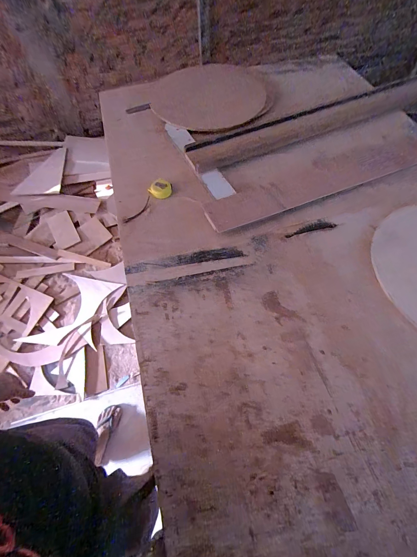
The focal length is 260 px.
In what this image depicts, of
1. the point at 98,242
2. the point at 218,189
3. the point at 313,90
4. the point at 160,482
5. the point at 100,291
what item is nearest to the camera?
the point at 160,482

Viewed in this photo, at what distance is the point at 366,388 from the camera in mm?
585

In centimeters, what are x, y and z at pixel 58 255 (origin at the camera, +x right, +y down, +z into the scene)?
(-96.1, -14.6, 165.6)

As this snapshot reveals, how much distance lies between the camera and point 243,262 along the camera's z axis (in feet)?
2.481

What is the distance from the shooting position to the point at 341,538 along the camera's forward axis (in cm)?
46.0

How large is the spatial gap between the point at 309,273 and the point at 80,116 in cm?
194.1

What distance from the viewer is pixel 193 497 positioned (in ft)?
1.615

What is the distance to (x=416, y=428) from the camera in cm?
52.7

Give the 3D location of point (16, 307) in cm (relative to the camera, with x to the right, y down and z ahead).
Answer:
(-112.3, 16.8, 151.2)

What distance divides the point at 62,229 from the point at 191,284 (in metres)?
1.471

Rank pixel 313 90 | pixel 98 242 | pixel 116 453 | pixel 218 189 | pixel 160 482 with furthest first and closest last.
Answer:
pixel 98 242, pixel 116 453, pixel 313 90, pixel 218 189, pixel 160 482

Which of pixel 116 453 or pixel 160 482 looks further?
pixel 116 453

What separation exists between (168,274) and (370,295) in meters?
0.550

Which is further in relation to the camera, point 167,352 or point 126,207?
point 126,207

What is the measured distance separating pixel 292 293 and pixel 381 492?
1.425 feet

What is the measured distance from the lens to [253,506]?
486 millimetres

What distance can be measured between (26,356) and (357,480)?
60.29 inches

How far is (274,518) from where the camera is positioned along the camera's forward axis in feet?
1.559

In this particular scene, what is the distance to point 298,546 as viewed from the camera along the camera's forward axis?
45.6 cm

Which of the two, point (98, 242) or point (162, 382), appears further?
point (98, 242)

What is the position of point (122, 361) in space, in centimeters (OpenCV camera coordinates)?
(-47.1, 45.1, 141.3)

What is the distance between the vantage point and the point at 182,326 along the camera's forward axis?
0.664m

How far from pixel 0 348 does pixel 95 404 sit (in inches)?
24.84
